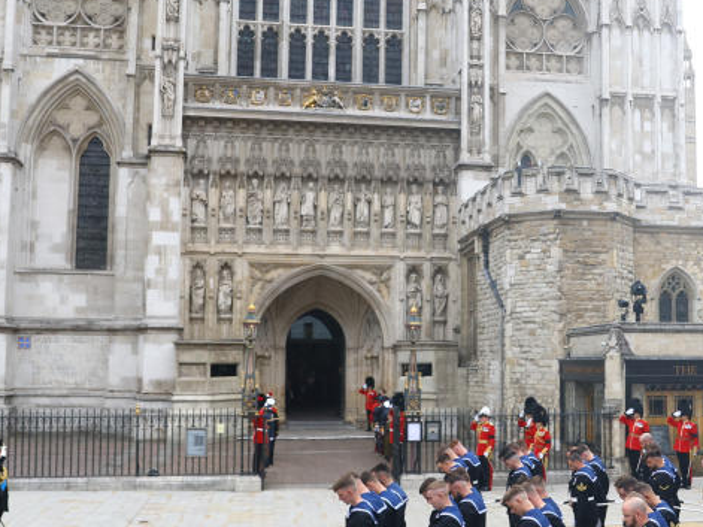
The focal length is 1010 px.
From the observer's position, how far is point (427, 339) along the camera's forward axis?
28.9 metres

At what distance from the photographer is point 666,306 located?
24.5 metres

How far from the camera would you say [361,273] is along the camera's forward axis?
29.2 meters

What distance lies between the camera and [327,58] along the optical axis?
32.0 metres

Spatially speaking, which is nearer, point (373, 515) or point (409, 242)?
point (373, 515)

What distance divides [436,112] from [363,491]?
2199cm

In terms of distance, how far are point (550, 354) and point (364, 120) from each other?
9.98 meters

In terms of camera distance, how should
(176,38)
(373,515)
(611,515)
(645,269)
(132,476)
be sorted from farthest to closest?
(176,38), (645,269), (132,476), (611,515), (373,515)

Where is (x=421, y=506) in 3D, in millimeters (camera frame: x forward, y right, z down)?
(15900, 1111, 3838)

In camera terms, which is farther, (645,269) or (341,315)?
(341,315)

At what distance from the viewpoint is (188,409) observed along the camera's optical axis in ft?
91.3

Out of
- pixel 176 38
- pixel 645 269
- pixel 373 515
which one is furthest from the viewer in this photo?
pixel 176 38

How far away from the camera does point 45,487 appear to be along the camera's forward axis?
18.4 metres

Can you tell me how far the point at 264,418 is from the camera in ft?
65.2

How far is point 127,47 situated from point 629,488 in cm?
2606

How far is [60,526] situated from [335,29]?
67.5ft

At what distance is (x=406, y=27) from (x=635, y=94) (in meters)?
7.48

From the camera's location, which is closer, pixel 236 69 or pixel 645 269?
pixel 645 269

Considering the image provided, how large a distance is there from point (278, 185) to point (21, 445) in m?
9.54

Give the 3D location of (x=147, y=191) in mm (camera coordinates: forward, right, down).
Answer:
(30185, -5832, -2068)

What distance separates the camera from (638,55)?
1199 inches

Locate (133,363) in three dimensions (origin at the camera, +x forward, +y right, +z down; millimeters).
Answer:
(29362, -6042, 2811)

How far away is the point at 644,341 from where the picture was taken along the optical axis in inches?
806
